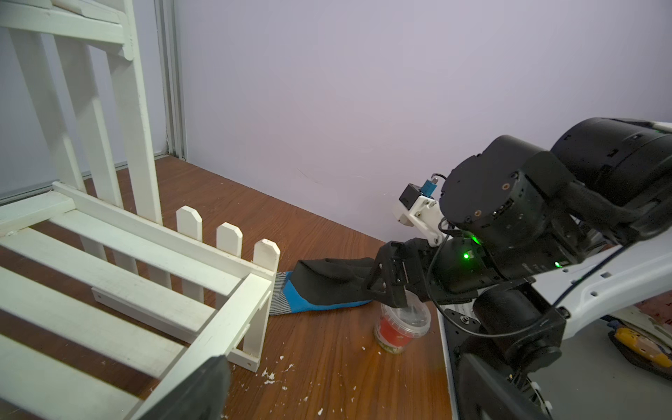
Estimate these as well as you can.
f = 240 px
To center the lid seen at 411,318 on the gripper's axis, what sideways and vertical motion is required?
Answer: Right by 10.2 cm, down by 15.9 cm.
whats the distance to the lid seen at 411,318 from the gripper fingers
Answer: Around 25.5 cm.
